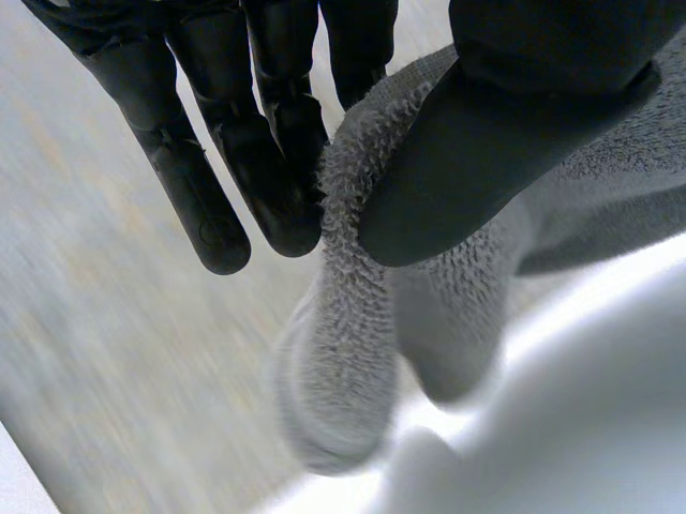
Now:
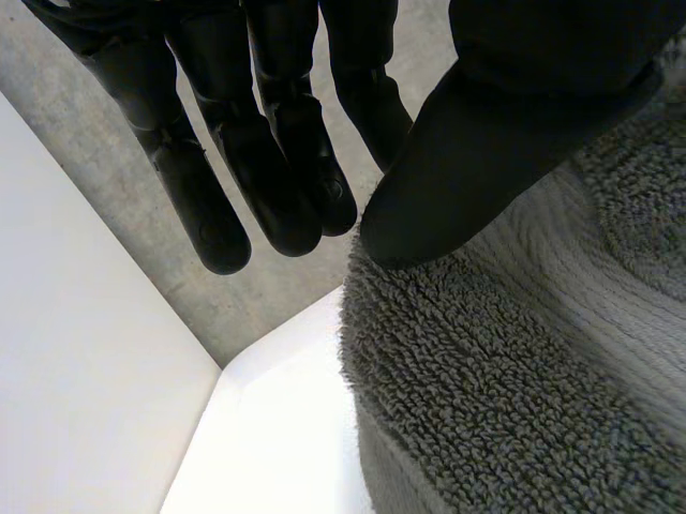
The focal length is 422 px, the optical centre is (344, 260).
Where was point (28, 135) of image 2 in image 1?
out of view
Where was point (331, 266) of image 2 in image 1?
[272, 480]
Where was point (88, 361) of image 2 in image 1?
out of view
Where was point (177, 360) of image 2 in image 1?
out of view
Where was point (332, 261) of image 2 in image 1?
[273, 475]
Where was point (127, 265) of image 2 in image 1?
[31, 494]
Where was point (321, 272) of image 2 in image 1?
[259, 488]
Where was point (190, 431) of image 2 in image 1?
out of view
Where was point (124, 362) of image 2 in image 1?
out of view
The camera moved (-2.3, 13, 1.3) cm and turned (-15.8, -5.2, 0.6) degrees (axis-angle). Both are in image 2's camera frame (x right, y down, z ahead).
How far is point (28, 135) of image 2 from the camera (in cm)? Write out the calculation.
Same point in image 1: out of view, so can't triangulate
Depth by eye ≈ 56.2 cm
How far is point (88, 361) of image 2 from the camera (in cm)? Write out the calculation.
Same point in image 1: out of view, so can't triangulate
Depth by eye ≈ 42.5 cm
